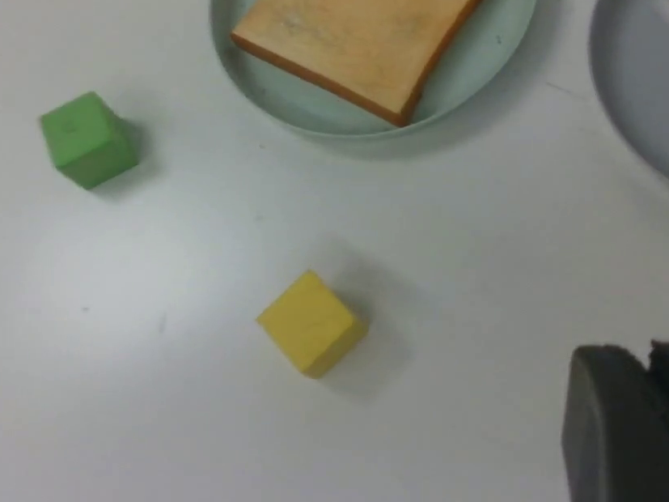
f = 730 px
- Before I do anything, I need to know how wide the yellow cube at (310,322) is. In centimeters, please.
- About 4.2 centimeters
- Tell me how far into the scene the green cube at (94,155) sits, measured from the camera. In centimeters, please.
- About 40.0 centimeters
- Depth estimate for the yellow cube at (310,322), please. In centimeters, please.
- About 34.1 centimeters
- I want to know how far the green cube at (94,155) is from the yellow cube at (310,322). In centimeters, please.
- About 15.7 centimeters
